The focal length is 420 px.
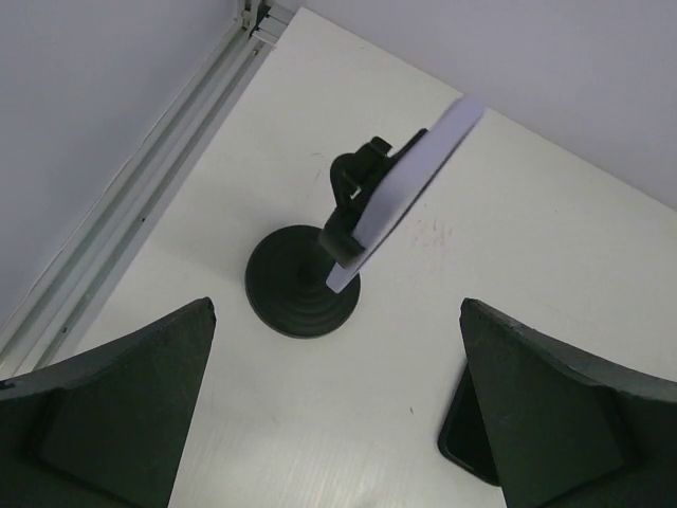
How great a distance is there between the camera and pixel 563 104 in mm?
542

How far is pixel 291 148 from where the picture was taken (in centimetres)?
46.6

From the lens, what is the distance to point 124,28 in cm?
34.2

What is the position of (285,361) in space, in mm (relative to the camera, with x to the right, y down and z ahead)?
(-51, 91, 378)

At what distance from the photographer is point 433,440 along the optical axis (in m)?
0.389

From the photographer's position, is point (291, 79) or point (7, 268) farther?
point (291, 79)

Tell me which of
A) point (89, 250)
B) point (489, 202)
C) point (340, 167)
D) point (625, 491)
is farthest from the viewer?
point (489, 202)

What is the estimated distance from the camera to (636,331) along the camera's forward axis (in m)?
0.513

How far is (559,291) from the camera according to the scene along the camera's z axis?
500 mm

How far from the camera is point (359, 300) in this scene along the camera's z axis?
421 millimetres

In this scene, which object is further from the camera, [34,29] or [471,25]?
[471,25]

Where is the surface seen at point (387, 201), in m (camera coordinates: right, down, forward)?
(0.019, -0.025, 0.172)

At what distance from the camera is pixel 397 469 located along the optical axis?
14.57 inches

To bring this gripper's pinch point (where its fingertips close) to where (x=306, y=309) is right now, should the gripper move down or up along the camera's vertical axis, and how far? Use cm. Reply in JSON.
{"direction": "down", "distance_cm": 2.8}

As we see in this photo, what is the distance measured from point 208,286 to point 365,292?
0.503ft

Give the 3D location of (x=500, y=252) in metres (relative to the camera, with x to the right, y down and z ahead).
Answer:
(0.192, -0.010, 0.496)

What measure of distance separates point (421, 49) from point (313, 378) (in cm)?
44.5

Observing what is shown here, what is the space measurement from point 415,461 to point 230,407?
0.174 m

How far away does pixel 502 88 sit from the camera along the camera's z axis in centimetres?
55.5

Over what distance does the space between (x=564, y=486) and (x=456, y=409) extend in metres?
0.338

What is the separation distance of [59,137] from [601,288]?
0.603 meters

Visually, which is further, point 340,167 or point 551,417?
point 340,167

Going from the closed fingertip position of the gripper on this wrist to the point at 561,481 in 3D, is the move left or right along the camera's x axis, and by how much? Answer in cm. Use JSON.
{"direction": "right", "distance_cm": 4.6}

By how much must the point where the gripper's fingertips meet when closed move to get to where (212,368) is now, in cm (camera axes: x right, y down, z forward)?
(-11.0, 7.6, 20.9)

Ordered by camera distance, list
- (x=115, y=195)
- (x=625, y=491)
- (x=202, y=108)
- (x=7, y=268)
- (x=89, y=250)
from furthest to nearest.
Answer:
(x=202, y=108) → (x=115, y=195) → (x=89, y=250) → (x=7, y=268) → (x=625, y=491)

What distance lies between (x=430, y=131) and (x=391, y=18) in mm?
433

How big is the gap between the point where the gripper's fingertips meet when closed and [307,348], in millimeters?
248
